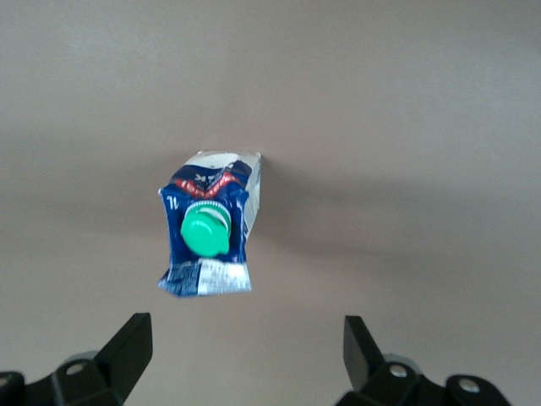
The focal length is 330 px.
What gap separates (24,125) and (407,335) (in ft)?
1.844

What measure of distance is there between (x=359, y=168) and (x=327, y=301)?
186 mm

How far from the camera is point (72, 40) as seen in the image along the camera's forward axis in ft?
1.155

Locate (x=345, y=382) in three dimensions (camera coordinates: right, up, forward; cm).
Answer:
(10.9, -26.8, 48.7)

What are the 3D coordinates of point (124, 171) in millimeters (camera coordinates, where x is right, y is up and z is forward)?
(-179, 40, 394)

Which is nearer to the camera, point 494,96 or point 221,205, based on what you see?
point 221,205

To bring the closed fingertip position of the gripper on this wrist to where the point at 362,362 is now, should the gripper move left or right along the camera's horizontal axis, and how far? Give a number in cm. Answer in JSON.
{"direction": "right", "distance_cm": 4.3}

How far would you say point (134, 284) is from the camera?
17.25 inches

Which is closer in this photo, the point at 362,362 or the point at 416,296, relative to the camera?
the point at 362,362

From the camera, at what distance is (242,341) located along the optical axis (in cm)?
46.5

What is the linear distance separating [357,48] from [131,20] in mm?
246

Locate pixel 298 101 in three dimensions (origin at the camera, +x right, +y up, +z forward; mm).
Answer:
(30, 117, 372)

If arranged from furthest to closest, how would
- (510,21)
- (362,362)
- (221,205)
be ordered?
(510,21)
(221,205)
(362,362)

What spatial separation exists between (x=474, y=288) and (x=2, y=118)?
63.0 centimetres

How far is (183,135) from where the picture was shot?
382 mm

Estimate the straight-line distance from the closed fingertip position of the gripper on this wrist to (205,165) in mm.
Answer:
157

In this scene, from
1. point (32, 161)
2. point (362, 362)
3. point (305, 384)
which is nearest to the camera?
point (362, 362)

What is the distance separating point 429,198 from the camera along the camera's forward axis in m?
0.406

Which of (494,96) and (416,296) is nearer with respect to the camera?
(494,96)

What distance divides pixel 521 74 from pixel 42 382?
485 mm

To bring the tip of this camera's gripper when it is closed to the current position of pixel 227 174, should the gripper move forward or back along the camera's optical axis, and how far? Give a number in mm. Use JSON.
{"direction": "forward", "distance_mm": 73}

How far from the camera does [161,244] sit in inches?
16.60

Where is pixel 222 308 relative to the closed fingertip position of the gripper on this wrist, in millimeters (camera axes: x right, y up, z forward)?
(-58, -83, 286)

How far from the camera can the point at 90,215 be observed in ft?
1.343

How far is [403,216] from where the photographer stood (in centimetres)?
41.2

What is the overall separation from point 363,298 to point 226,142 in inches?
10.83

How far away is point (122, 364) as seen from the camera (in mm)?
121
